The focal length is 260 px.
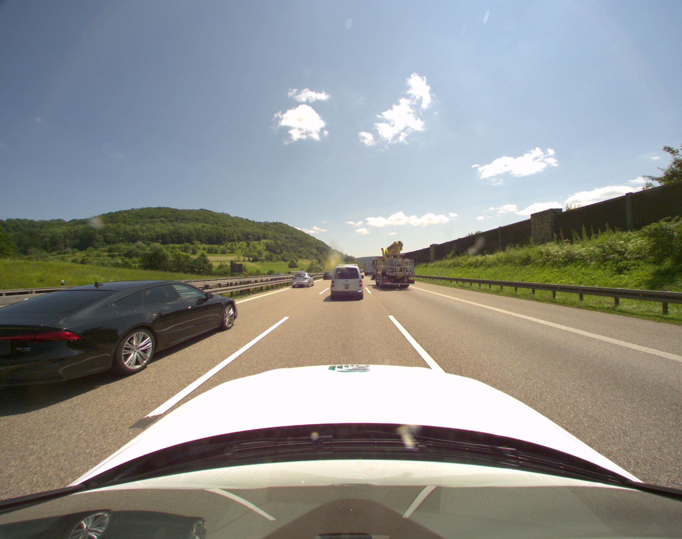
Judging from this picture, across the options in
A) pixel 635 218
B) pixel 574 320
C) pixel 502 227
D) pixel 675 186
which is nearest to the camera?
pixel 574 320

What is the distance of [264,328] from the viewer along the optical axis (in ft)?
22.8

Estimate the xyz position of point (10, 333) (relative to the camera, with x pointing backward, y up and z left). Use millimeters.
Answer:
(-2844, -724, 3735)

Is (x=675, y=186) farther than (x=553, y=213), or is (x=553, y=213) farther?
(x=553, y=213)

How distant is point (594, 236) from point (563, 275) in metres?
4.01

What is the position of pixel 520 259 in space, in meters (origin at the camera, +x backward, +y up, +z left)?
(-20.29, 0.68, -13.91)

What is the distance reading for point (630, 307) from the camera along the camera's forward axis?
8265 mm

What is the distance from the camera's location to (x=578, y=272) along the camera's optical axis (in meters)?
14.1

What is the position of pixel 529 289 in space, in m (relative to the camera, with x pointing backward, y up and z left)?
(-13.06, -1.07, -9.39)

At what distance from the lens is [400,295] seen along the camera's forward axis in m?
15.2

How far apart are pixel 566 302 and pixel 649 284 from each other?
10.6 ft

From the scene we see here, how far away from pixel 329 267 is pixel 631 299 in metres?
70.4

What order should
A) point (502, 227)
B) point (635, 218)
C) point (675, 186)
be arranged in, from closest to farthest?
point (675, 186), point (635, 218), point (502, 227)

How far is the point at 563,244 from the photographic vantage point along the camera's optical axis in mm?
16801

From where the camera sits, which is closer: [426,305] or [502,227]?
[426,305]

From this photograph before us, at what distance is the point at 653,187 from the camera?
53.9 feet

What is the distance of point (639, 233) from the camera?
10.6m

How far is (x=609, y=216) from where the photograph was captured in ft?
52.8

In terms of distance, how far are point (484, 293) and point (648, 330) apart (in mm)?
9427

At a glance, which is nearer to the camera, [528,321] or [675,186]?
[528,321]

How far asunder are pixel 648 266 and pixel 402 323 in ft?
40.5

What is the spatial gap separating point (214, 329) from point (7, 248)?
69.3m

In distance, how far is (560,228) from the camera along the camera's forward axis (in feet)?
65.1
